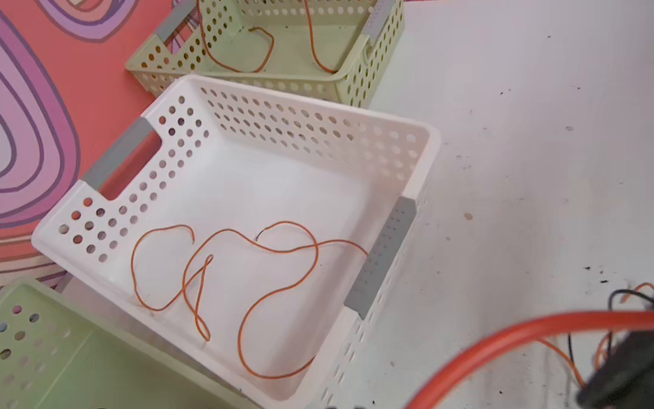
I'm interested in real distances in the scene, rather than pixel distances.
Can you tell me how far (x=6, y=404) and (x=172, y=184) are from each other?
224 mm

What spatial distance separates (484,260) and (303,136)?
197mm

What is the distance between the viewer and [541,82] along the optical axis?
400 millimetres

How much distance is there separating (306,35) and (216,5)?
0.14 metres

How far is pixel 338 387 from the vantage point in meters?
0.27

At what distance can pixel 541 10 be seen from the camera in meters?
0.46

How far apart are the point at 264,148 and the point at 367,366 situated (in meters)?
0.25

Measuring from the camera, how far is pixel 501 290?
297mm

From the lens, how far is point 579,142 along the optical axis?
0.35m

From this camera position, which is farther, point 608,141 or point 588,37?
point 588,37

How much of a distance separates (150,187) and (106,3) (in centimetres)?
21.8

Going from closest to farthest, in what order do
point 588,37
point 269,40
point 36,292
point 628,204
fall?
point 628,204, point 36,292, point 588,37, point 269,40

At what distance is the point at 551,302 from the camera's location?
0.925 ft

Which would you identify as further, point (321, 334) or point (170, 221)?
point (170, 221)

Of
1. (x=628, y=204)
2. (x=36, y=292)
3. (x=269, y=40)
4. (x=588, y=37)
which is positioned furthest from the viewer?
(x=269, y=40)

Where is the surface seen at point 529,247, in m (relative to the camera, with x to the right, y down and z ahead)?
(0.160, 0.031, 0.309)

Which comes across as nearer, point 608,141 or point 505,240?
point 505,240

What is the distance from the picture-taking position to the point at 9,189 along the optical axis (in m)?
0.42

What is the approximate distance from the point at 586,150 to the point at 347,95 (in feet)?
0.72

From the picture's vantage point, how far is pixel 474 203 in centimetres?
34.5

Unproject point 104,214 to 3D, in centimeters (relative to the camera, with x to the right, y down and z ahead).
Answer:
(-21.4, 0.9, 39.6)

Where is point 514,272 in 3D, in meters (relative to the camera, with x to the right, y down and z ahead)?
(0.144, 0.049, 0.301)

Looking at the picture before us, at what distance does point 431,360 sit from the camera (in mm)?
283
